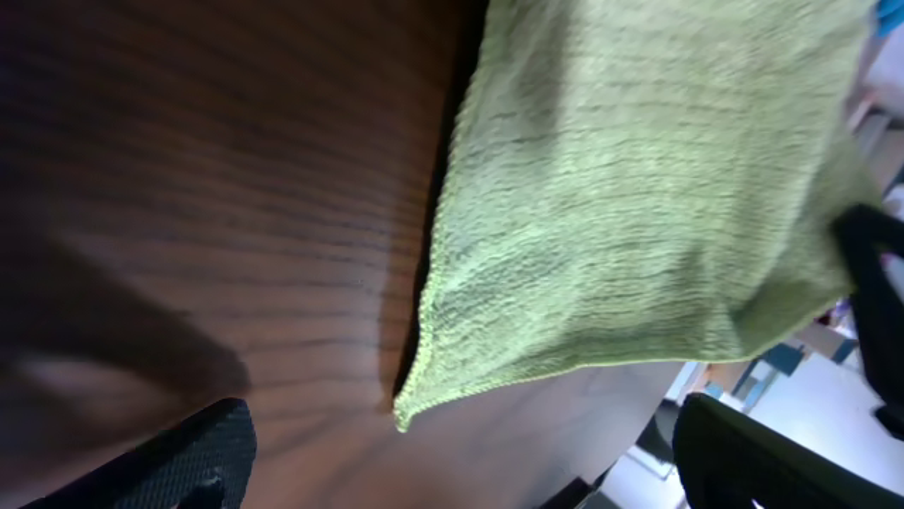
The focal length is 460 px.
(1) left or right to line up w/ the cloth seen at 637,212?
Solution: right
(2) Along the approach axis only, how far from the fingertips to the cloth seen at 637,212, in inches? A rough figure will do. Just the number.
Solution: 4
